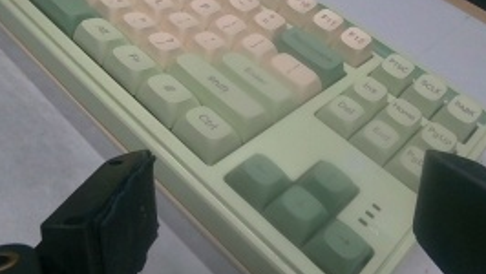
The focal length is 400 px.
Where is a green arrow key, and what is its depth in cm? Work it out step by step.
Position in the image: (298, 210)
Edge pixels: (280, 197), (313, 230)
Size in the image = sqrt((313 - 280)^2 + (230 - 197)^2) = 47 px
Real size: about 1.6 cm
Distance from the camera = focal length * real size / size in the image = 400 * 1.6 / 47 = 13.6 cm
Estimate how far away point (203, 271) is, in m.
0.145
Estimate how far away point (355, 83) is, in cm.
18.6
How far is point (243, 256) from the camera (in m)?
0.139
